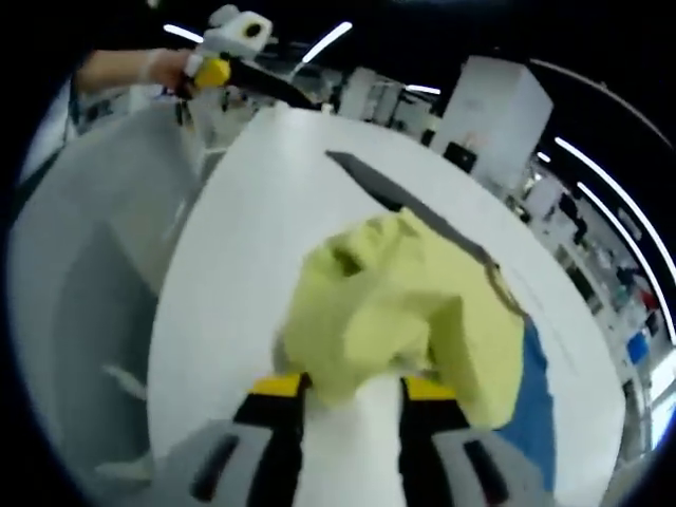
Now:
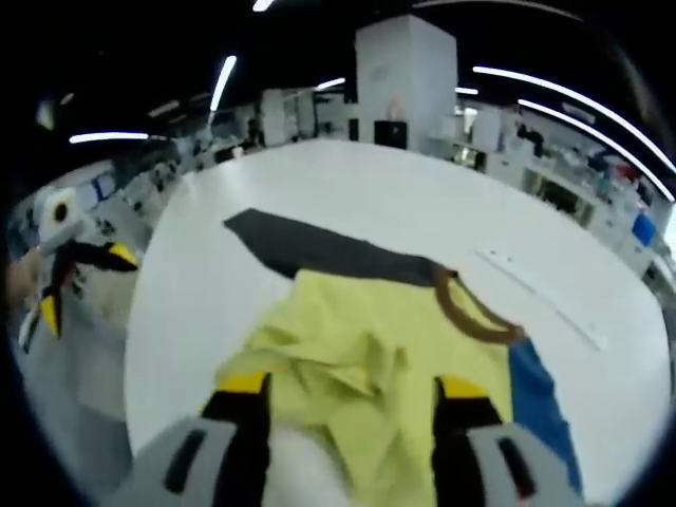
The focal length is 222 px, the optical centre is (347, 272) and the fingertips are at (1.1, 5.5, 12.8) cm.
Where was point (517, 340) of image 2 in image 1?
[528, 323]
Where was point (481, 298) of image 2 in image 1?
[509, 288]
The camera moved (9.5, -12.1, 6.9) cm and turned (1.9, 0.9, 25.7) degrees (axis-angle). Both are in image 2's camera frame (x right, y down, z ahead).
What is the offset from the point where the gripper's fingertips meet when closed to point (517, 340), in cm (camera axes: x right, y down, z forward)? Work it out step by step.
Match in image 1: (528, 323)
Lens distortion: too large to triangulate
Estimated depth ≈ 19.0 cm
Right of the camera ≈ 19.3 cm
Down from the camera ≈ 7.8 cm
From the fingertips = (right, down, depth) - fingertips = (19.3, 7.8, 19.0) - (1.1, 5.5, 12.8) = (18.2, 2.3, 6.2) cm
Would the fingertips close on that exact spot? no
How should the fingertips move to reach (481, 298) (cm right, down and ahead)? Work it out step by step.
Match in image 1: (509, 288)
Lens distortion: too large to triangulate
Estimated depth ≈ 25.7 cm
Right of the camera ≈ 17.8 cm
Down from the camera ≈ 3.4 cm
From the fingertips = (right, down, depth) - fingertips = (17.8, 3.4, 25.7) - (1.1, 5.5, 12.8) = (16.7, -2.1, 12.9) cm
Would the fingertips close on that exact spot? no
